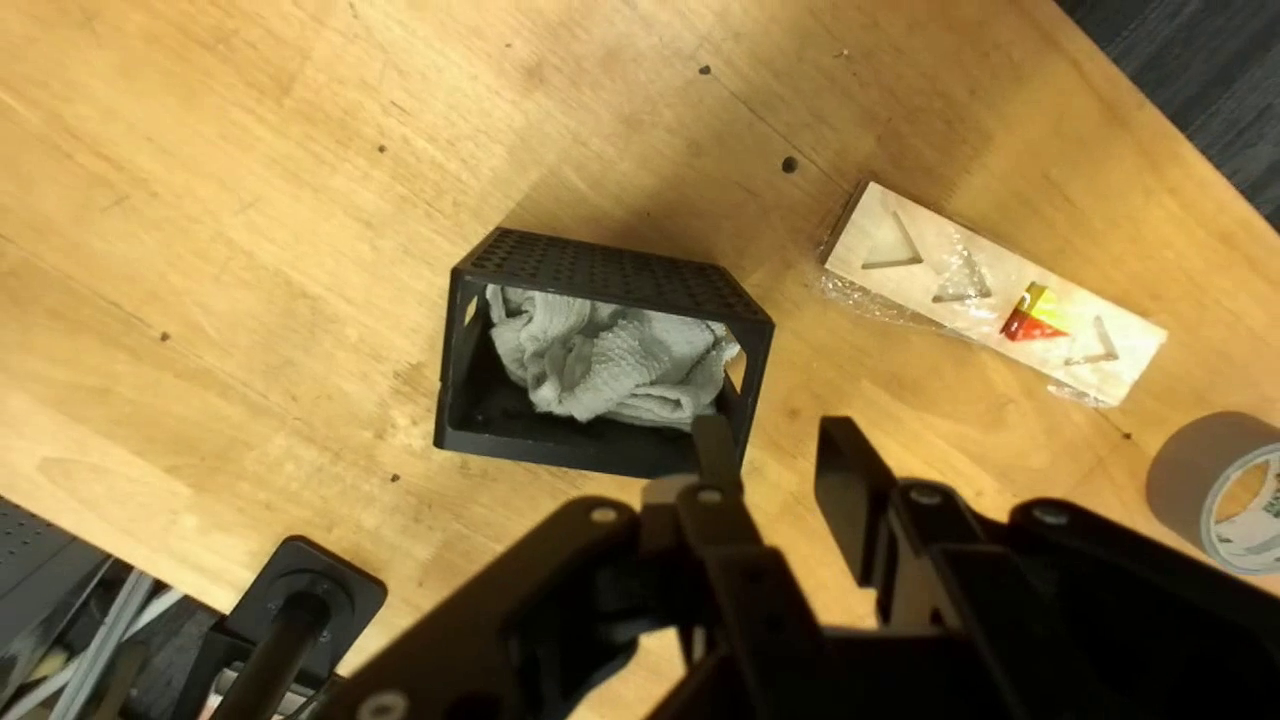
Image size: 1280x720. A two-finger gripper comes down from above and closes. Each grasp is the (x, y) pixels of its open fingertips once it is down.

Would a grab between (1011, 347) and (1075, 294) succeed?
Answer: No

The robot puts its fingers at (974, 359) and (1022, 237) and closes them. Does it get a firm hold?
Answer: Yes

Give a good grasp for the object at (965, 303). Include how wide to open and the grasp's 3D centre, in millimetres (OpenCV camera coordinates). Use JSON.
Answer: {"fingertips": [[957, 355], [1028, 239]], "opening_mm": 77, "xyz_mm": [207, -38, 434]}

